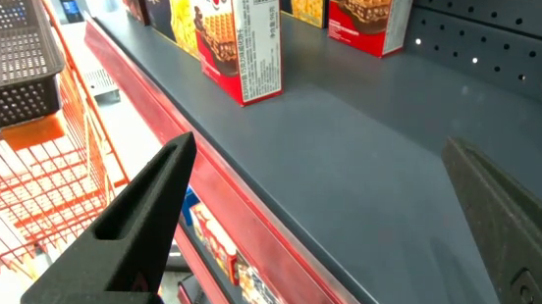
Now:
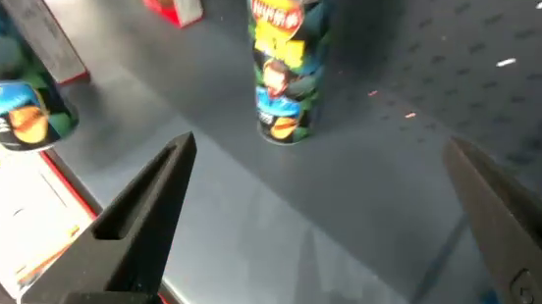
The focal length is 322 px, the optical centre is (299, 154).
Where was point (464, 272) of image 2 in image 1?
out of view
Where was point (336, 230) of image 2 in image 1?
out of view
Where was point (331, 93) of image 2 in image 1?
out of view
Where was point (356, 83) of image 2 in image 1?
out of view
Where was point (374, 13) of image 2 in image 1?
out of view
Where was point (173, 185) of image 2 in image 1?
on the gripper
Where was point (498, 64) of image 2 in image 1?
out of view
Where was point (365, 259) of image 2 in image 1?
out of view
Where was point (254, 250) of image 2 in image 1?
out of view
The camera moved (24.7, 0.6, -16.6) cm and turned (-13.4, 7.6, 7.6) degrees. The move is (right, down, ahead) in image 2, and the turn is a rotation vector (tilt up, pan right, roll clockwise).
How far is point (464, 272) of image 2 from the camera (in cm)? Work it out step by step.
Match in image 1: out of view, so can't triangulate
Depth ≈ 28.8 cm
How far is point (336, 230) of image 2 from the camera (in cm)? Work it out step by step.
Match in image 1: out of view, so can't triangulate
Depth ≈ 30.5 cm
